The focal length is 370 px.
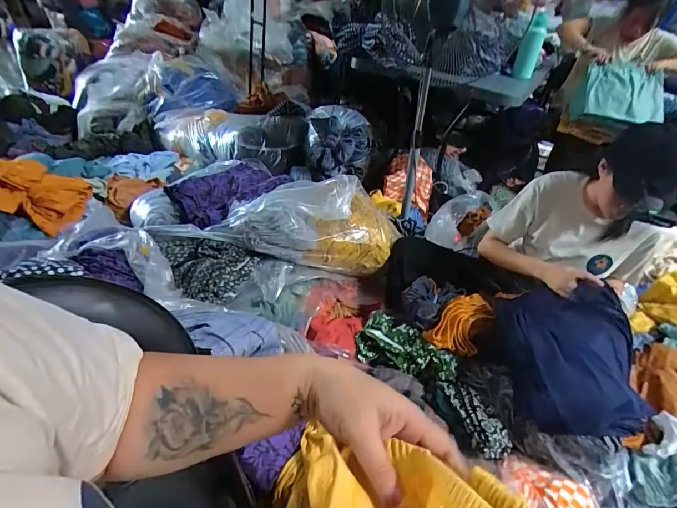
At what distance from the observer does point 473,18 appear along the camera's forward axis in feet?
5.63

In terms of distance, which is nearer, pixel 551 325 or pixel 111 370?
pixel 111 370

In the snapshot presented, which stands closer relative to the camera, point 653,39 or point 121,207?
point 121,207

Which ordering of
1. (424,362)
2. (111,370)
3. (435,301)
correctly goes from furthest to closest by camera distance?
1. (435,301)
2. (424,362)
3. (111,370)

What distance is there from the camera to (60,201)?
1412mm

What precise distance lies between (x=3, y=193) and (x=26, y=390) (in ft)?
5.51

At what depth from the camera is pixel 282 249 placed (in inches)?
45.97

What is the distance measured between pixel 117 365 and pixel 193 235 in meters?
0.97

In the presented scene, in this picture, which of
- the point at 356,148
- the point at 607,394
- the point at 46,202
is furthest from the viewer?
the point at 356,148

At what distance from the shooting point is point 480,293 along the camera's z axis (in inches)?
47.89

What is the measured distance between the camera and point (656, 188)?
897mm

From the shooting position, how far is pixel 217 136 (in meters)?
1.82

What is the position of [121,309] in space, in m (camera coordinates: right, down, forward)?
(-0.218, 0.056, 0.372)

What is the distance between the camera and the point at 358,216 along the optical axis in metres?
1.28

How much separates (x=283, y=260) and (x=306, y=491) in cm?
69.7

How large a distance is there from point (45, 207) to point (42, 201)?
0.03 metres

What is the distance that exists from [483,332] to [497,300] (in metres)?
0.12

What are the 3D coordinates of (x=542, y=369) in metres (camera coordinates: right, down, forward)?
(0.501, 0.284, 0.908)

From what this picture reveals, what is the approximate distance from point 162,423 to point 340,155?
1585mm

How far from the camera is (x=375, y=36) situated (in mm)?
1511

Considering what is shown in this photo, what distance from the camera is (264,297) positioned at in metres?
1.20

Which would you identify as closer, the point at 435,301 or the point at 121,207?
the point at 435,301

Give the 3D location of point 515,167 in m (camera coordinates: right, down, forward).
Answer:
(1.050, -0.511, 2.190)
